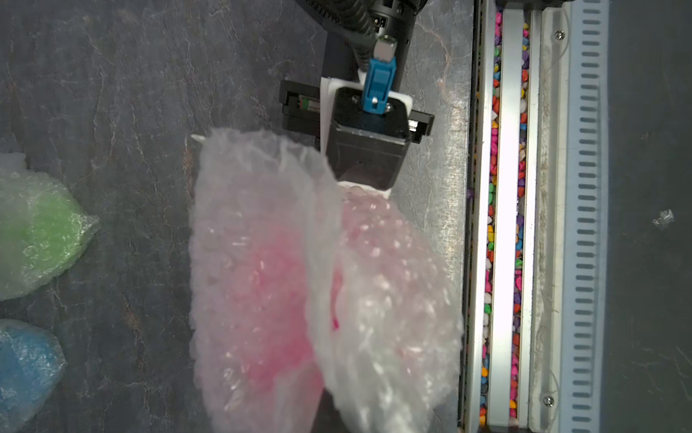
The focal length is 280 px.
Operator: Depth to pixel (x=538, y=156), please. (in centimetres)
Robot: 28.9 cm
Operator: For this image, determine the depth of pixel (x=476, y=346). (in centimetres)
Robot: 29.1 cm
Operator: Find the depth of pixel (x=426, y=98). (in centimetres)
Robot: 29.1 cm
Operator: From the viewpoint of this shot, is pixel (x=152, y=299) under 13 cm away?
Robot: no
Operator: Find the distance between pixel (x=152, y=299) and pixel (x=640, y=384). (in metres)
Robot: 0.503 m
